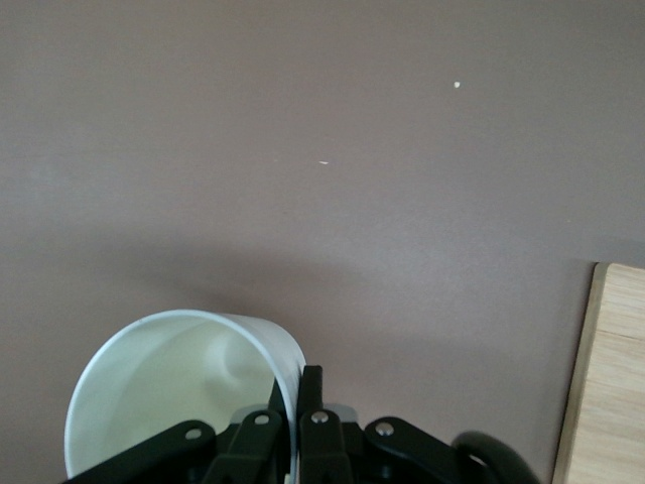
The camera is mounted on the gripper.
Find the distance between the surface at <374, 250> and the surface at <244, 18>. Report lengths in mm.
221 mm.
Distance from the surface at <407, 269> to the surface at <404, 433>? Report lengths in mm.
205 mm.
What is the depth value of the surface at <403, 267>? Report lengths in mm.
305 mm.
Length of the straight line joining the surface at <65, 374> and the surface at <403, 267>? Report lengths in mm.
283 mm.
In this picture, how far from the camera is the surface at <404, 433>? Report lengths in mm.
107 mm.
